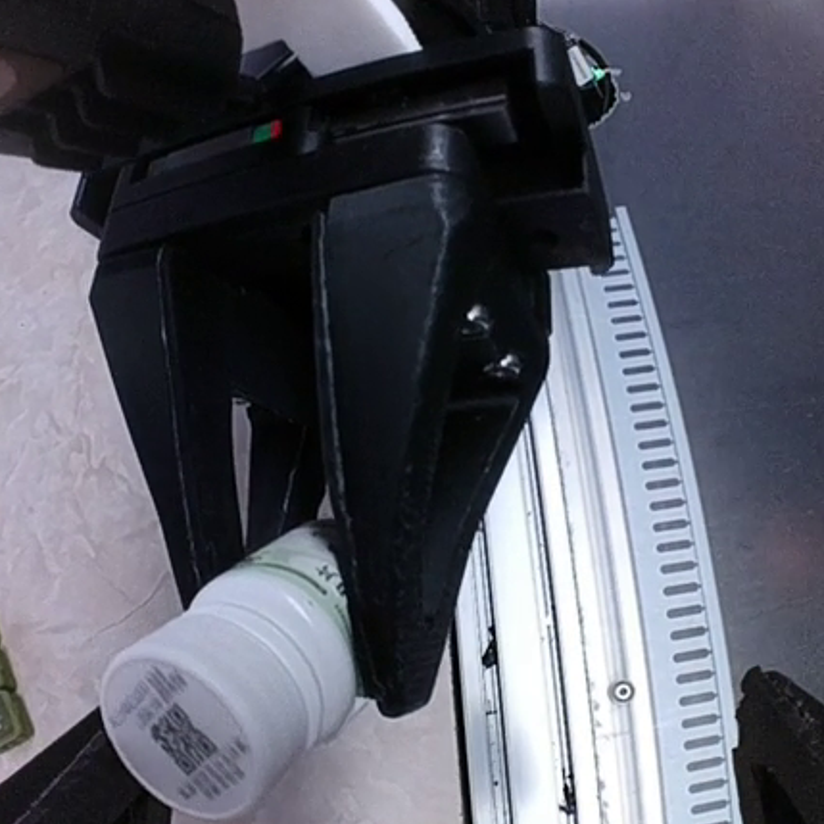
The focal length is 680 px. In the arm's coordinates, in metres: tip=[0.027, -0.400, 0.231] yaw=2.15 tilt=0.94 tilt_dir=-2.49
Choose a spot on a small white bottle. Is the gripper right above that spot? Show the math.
Small white bottle: pixel (244, 680)
Spot straight below the gripper: (499, 717)
Gap right in the picture ~ -0.021 m
Gap up in the picture ~ 0.006 m
Picture right, in the arm's axes = (cos(yaw), sin(yaw)) = (cos(2.15), sin(2.15)) = (-0.547, 0.837)
Picture up, in the arm's axes = (-sin(yaw), cos(yaw)) = (-0.837, -0.547)
Move = gap right * picture right + gap up * picture up = -0.021 * (-0.547, 0.837) + 0.006 * (-0.837, -0.547) = (0.006, -0.021) m
Goal = tip + move = (0.027, -0.400) + (0.006, -0.021) = (0.033, -0.421) m
Length of the move = sqrt(0.006**2 + (-0.021)**2) = 0.022 m
Lined up (within 0.02 m)? 0.022 >= 0.02, so no
